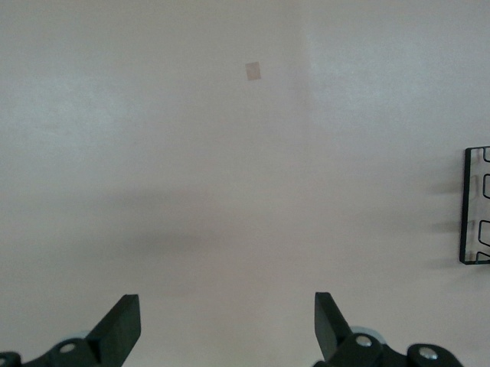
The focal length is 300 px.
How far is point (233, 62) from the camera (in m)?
0.52
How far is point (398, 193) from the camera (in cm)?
55.8
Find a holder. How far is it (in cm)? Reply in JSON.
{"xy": [475, 207], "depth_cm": 55.9}
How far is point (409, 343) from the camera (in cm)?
61.1
